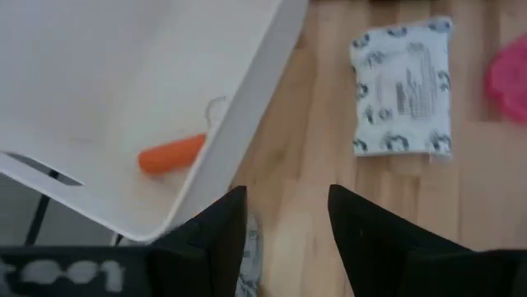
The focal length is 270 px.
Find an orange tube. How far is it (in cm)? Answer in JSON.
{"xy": [171, 154], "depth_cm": 39.1}
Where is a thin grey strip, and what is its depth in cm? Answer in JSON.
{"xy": [207, 112], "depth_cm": 41.9}
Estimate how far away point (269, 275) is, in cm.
36.2
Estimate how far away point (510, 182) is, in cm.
31.8
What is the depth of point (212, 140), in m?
0.207
